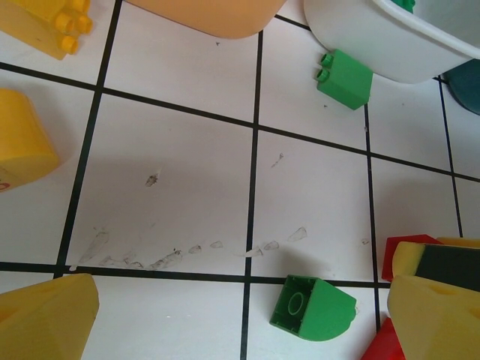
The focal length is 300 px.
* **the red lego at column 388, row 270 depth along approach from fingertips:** 9.3 cm.
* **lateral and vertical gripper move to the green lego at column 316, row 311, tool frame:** Right 3.9 cm; down 5.7 cm.
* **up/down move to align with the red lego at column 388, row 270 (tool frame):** Down 7.9 cm.
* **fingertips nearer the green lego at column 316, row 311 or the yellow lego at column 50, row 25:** The green lego.
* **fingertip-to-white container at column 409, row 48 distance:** 22.0 cm.
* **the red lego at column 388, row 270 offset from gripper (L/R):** Right 10.6 cm.
